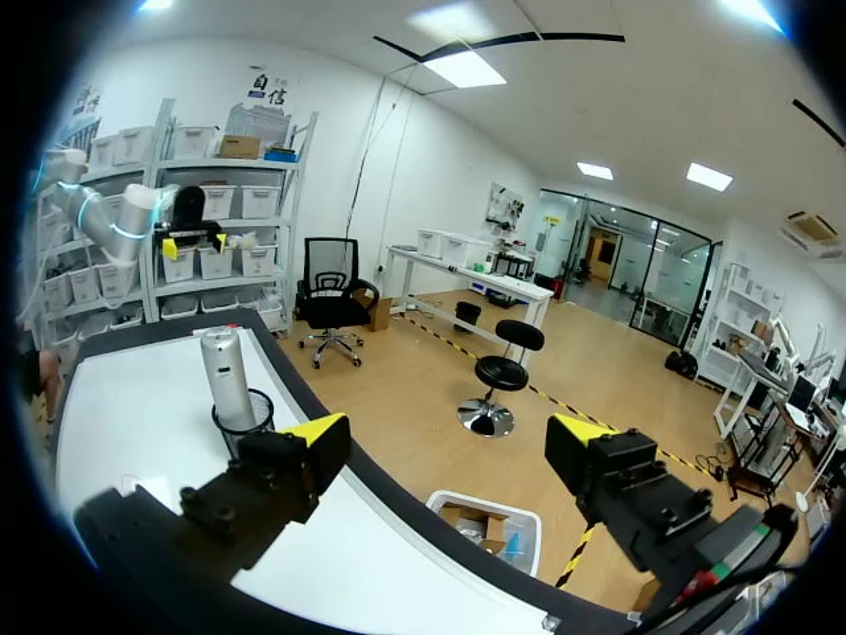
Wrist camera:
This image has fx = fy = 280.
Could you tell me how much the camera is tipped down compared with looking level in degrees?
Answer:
19°.
